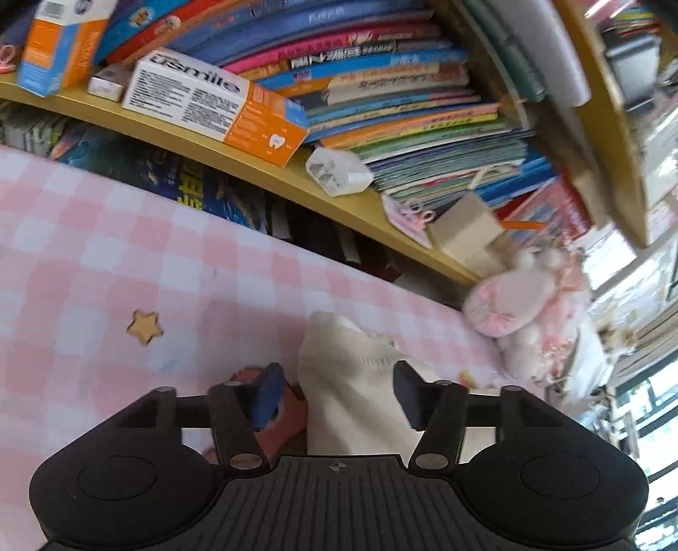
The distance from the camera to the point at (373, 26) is 219 mm.
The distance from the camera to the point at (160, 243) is 199 mm.
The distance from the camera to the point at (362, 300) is 302 mm.
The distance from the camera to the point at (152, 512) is 38 mm.
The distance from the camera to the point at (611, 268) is 1106 mm.
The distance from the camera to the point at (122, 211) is 191 mm.
